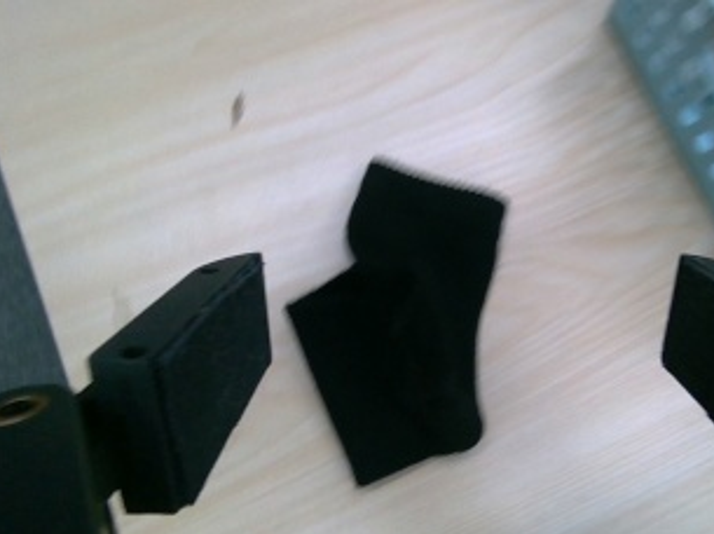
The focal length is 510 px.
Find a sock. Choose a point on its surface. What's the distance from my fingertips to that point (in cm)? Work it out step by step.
Where the fingertips would meet: pixel (478, 315), depth ≈ 11.4 cm
Sock: pixel (408, 317), depth ≈ 22.8 cm
Ahead = object depth − fingertip depth = 22.8 − 11.4 = 11.4 cm
Right of the fingertips ≈ -2.2 cm
Down from the fingertips ≈ 0.9 cm
Total distance = √(ahead² + right² + down²) = √(11.4² + (-2.2)² + 0.9²) = 11.6 cm
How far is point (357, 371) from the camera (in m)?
0.229
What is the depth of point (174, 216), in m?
0.237
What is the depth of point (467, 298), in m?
0.237
